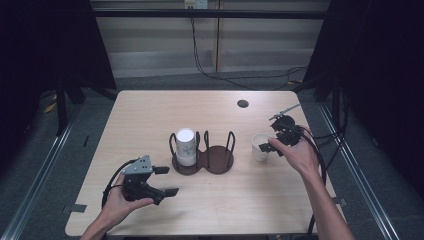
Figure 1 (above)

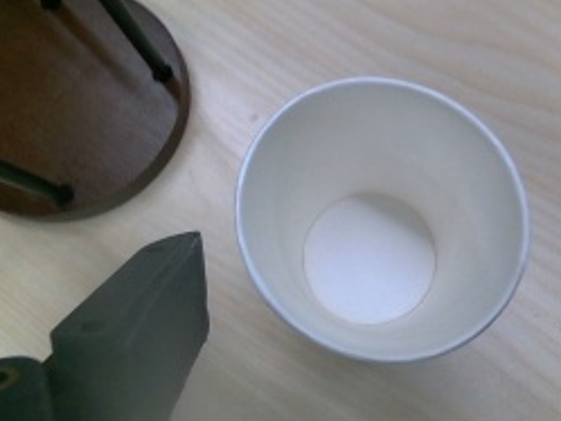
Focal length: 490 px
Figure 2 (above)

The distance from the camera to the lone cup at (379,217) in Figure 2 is 8 in.
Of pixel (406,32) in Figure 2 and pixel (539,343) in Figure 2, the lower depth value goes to pixel (539,343) in Figure 2.
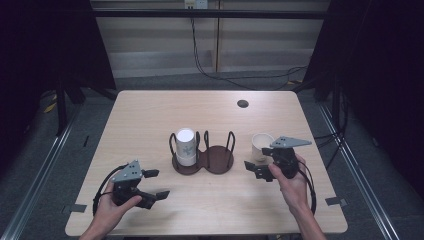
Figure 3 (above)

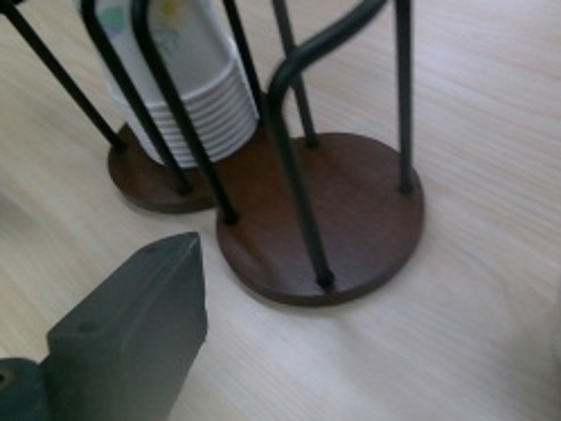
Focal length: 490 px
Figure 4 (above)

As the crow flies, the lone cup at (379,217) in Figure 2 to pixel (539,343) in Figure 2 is 3 in.
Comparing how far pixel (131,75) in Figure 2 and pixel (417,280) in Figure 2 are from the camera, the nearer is pixel (417,280) in Figure 2.
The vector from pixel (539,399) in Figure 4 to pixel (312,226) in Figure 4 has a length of 4 in.
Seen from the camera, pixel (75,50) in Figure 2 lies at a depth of 9 in.
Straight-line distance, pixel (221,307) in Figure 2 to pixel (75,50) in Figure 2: 5 in.
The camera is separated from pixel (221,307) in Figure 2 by 8 in.
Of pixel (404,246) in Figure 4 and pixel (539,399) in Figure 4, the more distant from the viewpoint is pixel (404,246) in Figure 4.
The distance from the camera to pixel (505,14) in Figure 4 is 13 in.
